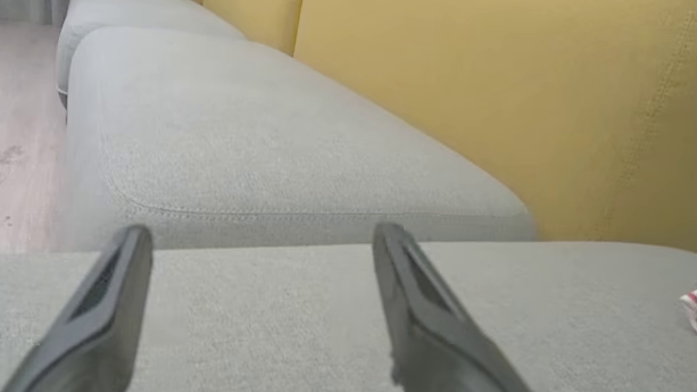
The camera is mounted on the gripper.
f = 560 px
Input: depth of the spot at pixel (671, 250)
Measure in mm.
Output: 645 millimetres
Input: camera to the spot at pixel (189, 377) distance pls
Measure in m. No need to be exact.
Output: 0.25 metres
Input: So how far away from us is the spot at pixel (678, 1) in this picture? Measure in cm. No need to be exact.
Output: 69 centimetres
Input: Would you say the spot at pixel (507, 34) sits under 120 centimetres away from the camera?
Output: yes
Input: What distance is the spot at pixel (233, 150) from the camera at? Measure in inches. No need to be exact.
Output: 24 inches
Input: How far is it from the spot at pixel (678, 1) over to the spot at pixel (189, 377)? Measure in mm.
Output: 694 millimetres
